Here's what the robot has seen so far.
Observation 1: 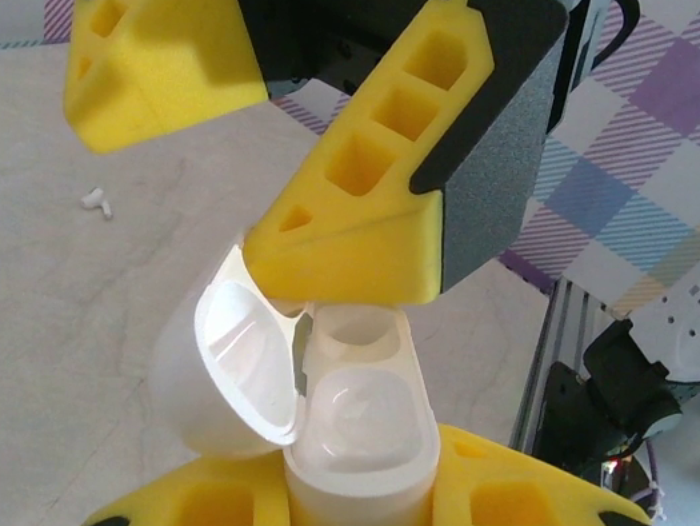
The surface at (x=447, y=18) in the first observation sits nine centimetres from the camera.
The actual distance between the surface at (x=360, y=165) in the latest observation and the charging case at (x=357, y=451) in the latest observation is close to five centimetres.
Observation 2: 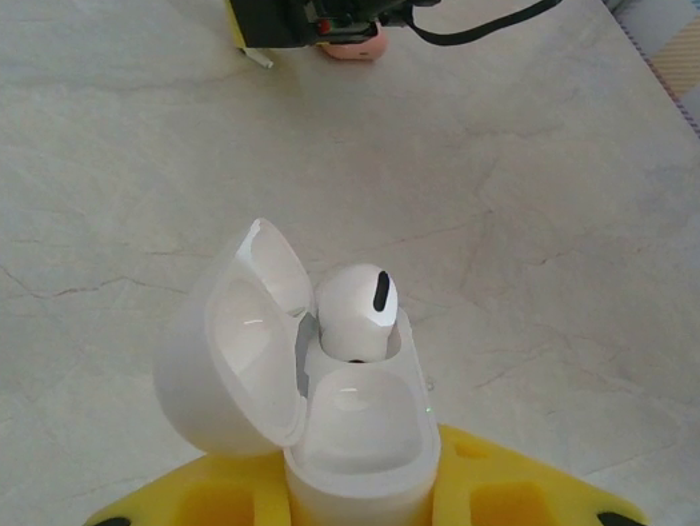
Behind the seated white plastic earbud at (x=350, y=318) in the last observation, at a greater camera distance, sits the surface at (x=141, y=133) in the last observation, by nineteen centimetres.
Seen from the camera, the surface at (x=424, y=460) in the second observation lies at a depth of seven centimetres.
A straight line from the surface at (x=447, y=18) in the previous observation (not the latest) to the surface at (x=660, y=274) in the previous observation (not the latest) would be seventy-seven centimetres long.
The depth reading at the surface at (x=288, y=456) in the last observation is seven centimetres.
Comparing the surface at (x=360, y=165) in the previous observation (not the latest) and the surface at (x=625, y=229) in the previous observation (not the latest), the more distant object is the surface at (x=625, y=229) in the previous observation (not the latest).
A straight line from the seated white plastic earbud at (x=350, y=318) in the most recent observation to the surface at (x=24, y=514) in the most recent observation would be sixteen centimetres long.
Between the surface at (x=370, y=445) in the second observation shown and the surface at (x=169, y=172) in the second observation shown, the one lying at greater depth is the surface at (x=169, y=172) in the second observation shown.
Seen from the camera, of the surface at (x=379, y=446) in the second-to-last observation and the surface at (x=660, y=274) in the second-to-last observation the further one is the surface at (x=660, y=274) in the second-to-last observation.
